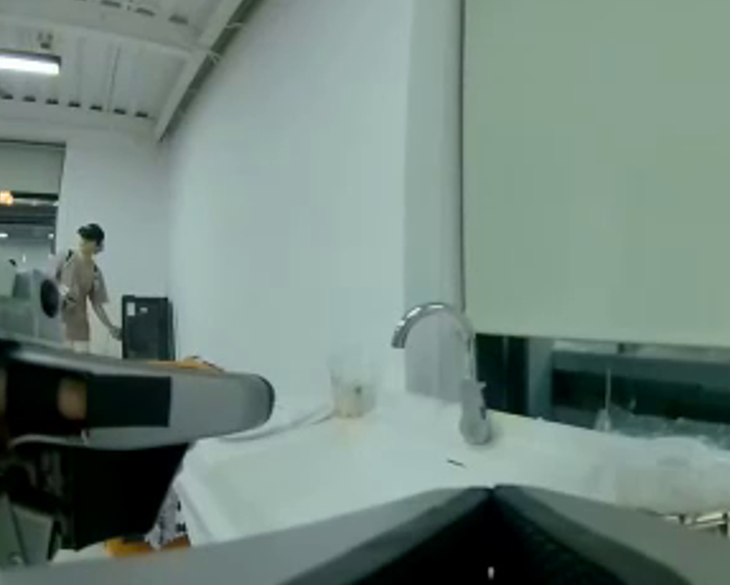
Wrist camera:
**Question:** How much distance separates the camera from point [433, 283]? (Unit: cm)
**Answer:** approx. 93.6 centimeters

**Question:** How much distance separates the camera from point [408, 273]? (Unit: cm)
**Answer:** approx. 89.7 centimeters

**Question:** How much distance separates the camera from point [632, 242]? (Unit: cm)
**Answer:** approx. 59.5 centimeters

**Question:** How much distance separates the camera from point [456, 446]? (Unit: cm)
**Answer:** approx. 65.1 centimeters

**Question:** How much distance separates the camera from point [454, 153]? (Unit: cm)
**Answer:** approx. 96.2 centimeters

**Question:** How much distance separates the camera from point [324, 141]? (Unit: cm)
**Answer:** approx. 118.7 centimeters

